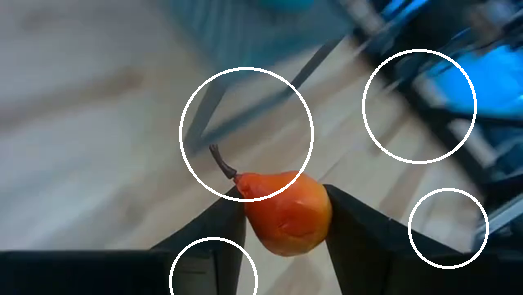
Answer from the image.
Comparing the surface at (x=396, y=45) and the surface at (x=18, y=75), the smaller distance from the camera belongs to the surface at (x=18, y=75).
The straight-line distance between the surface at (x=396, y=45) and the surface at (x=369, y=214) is 23.3 inches.
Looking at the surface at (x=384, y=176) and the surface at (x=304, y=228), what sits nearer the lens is the surface at (x=304, y=228).
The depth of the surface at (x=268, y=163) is 13.3 inches.
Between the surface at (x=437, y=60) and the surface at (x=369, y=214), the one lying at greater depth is the surface at (x=437, y=60).
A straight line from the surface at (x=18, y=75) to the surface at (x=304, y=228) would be 12.2 inches long.
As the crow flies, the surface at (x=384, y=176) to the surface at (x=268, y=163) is 8.5 inches.
